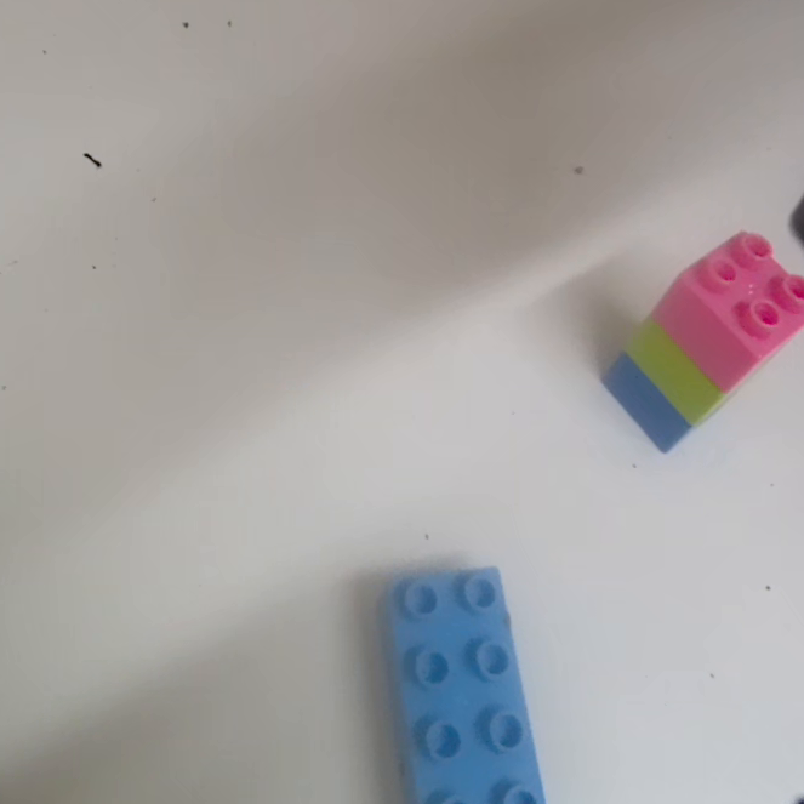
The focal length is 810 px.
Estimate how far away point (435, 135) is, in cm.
32.1
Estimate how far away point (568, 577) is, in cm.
24.4
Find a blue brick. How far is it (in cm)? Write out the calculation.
Location: (469, 752)
Opposite edges: (399, 725), (524, 701)
Size in the image = √((524 - 399)² + (725 - 701)²) = 127 px
Physical size ≈ 3.2 cm
Distance = focal length · physical size / size in the image = 810 · 3.2 / 127 = 20.4 cm
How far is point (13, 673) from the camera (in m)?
0.207
